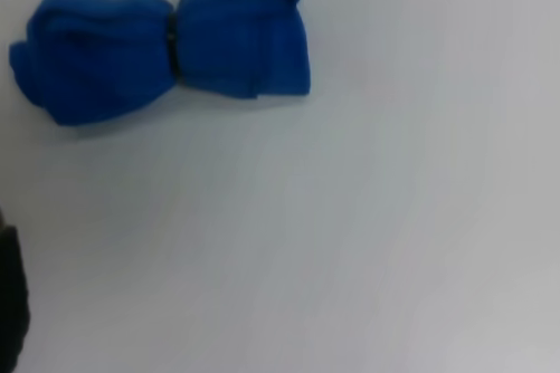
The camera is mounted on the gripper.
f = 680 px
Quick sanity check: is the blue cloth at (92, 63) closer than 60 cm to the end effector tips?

Yes

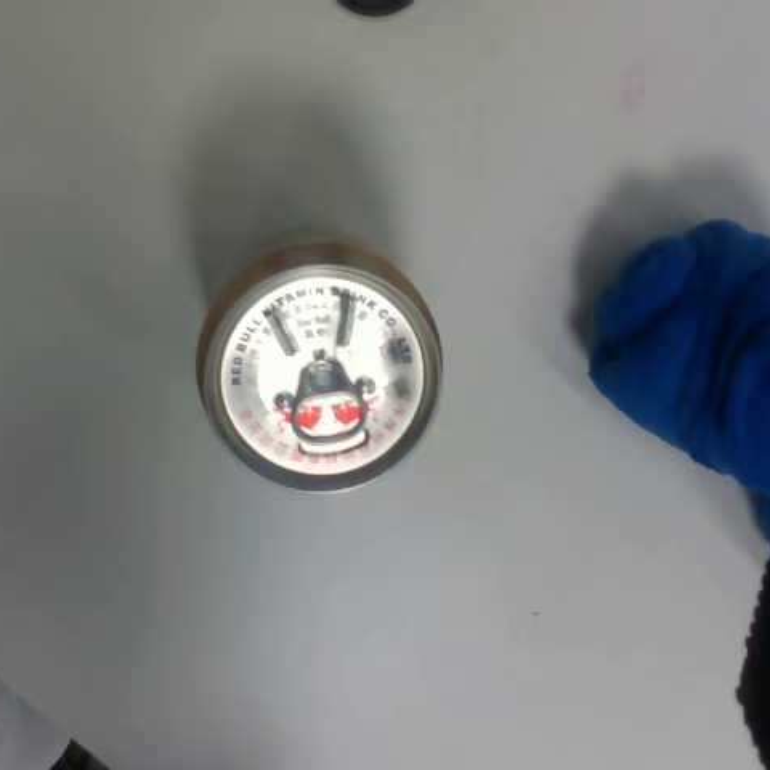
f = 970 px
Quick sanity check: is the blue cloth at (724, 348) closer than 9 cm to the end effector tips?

No

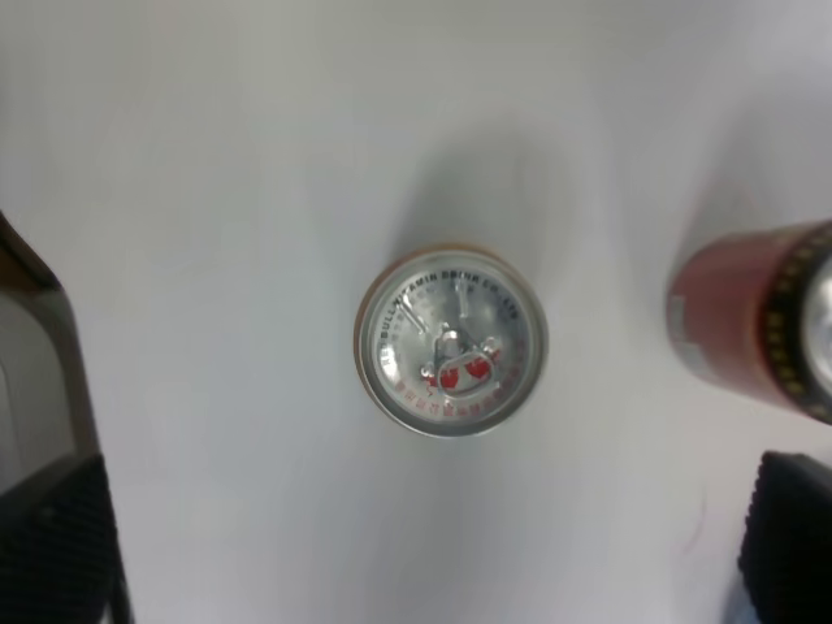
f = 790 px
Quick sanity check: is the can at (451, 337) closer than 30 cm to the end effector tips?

Yes

